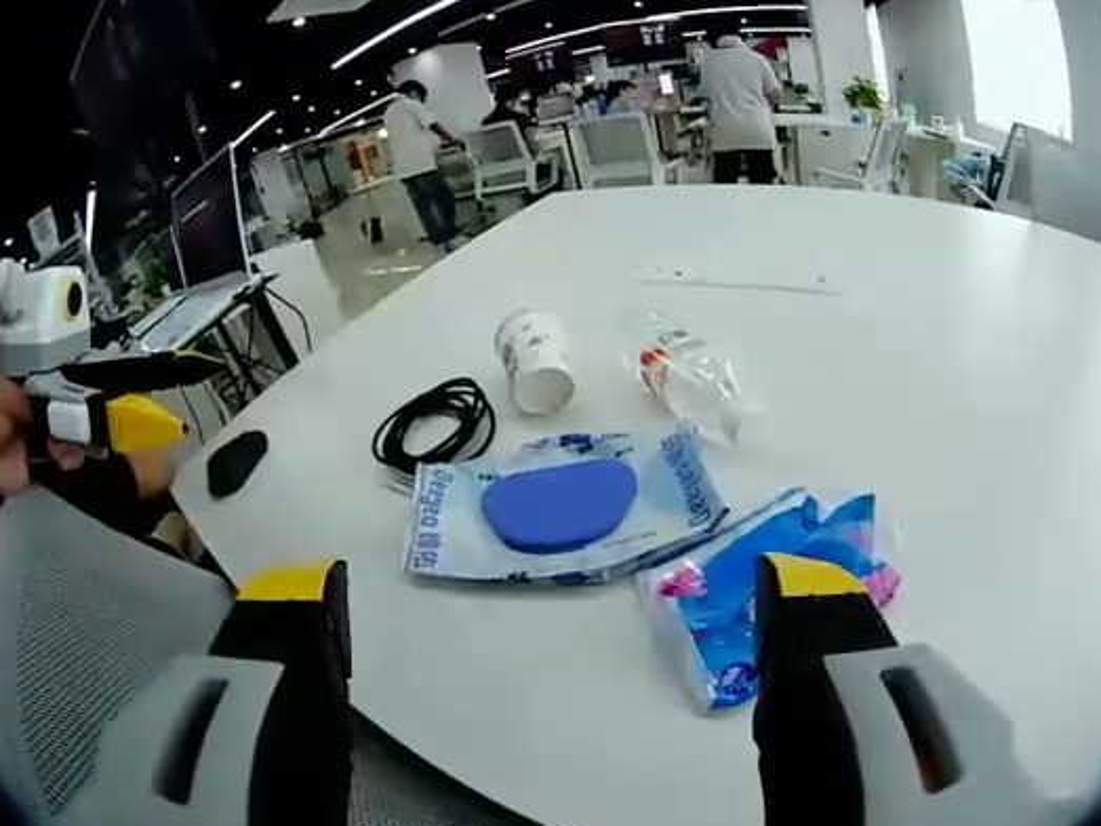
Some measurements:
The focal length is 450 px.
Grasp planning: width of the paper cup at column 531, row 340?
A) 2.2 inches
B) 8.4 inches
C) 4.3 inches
A
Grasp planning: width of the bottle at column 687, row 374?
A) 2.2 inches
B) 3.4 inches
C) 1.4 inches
A
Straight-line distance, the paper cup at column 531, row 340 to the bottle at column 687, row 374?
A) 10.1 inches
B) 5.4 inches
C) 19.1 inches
B
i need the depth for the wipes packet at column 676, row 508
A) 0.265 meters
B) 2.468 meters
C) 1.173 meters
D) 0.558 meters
A
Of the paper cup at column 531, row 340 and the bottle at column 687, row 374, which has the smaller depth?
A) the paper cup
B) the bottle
B
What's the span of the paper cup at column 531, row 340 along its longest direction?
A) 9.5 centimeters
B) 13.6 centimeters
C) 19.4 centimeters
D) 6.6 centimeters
A
